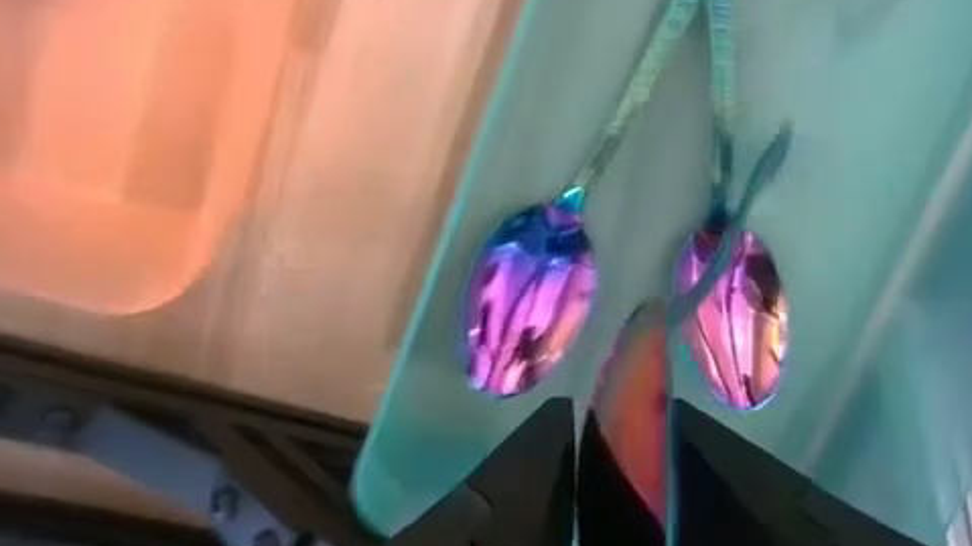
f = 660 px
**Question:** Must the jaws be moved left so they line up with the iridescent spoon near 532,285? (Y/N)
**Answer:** Y.

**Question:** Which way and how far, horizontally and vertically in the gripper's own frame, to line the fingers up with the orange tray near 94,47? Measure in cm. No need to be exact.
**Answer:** Left: 14 cm and up: 6 cm.

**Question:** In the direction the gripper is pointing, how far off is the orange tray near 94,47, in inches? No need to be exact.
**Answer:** 4 in.

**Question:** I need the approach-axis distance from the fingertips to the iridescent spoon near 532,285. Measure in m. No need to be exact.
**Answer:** 0.09 m.

